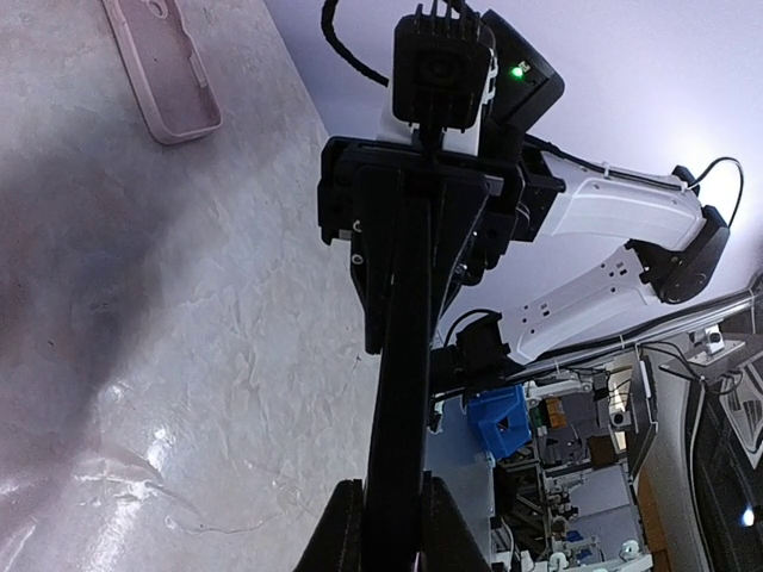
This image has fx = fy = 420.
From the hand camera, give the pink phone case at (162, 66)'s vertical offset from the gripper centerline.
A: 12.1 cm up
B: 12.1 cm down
A
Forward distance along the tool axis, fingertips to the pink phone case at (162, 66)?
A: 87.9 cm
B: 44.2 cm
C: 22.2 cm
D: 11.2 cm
C
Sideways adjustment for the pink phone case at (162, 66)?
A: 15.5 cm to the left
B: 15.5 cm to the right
A
